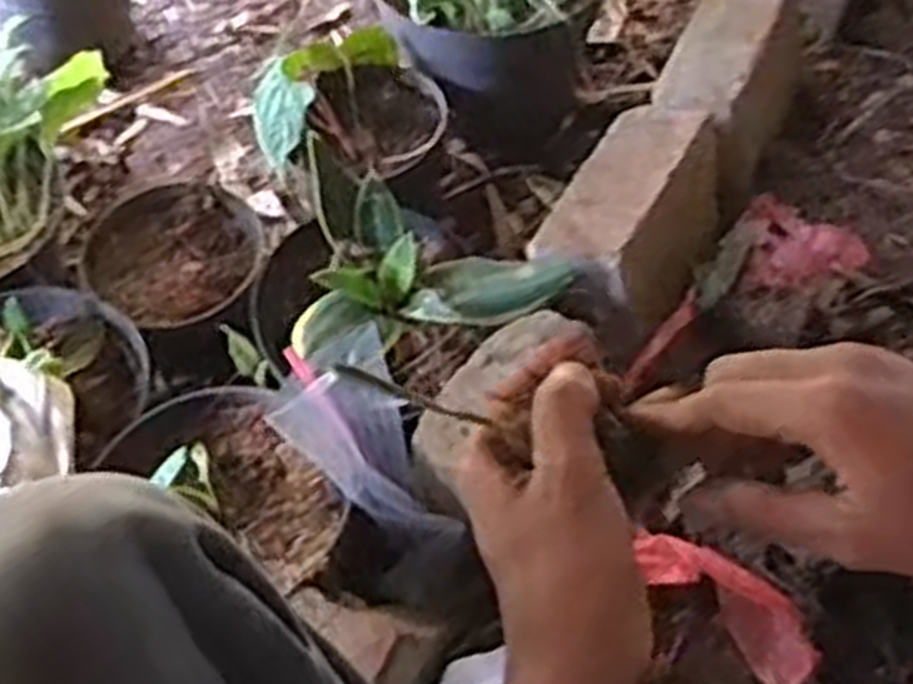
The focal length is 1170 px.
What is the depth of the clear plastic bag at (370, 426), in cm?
77.6
